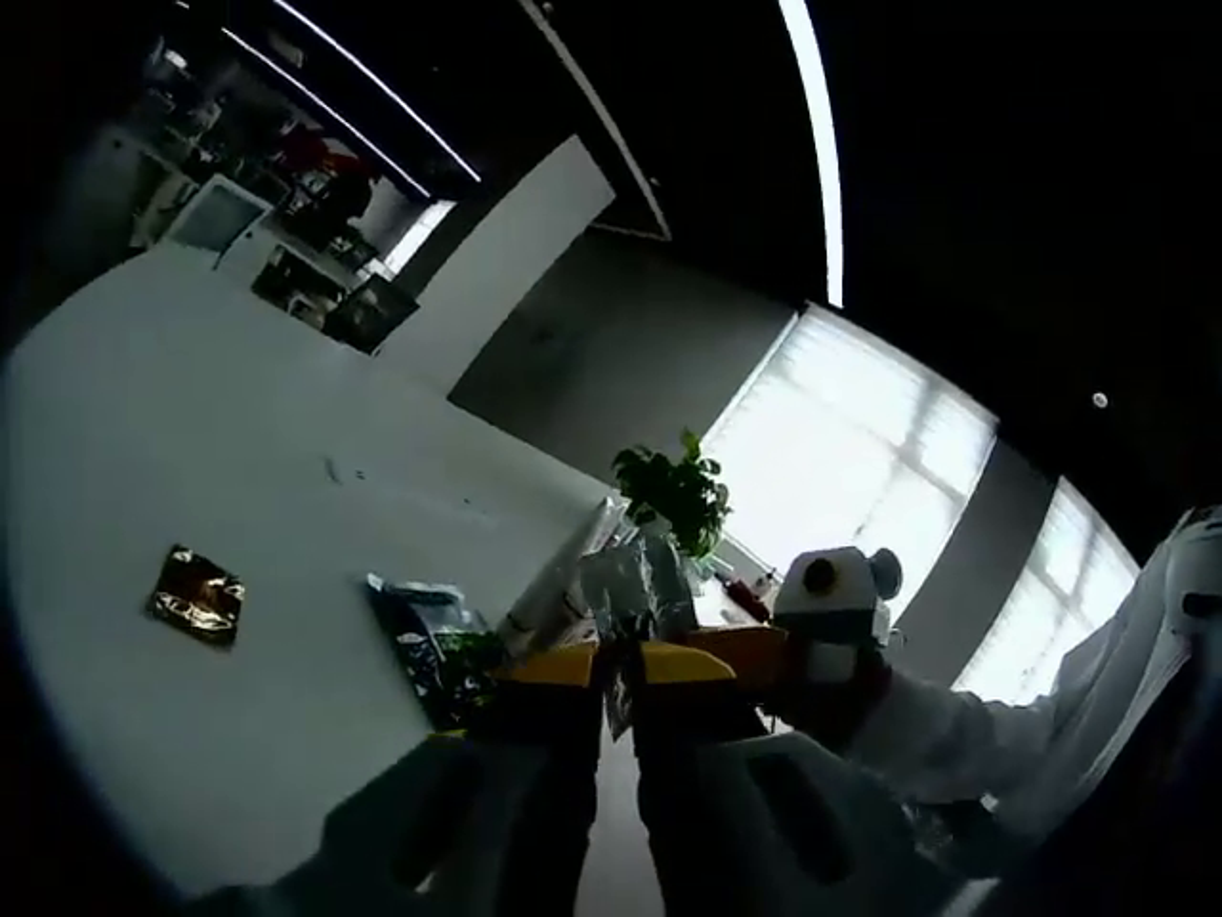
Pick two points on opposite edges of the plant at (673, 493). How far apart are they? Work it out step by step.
True span: about 32.1 cm
Edge pixels: (660, 451), (693, 557)
Apparent span = sqrt((693 - 660)^2 + (557 - 451)^2) = 111 px
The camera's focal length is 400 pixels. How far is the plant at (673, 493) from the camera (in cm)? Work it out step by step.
Depth = focal length * true span / apparent span = 400 * 32.1 / 111 = 115.7 cm
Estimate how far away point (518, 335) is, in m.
3.64
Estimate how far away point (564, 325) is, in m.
3.48
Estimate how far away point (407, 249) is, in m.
4.80
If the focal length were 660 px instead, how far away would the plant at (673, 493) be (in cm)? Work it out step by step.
Depth = focal length * true span / apparent span = 660 * 32.1 / 111 = 190.9 cm
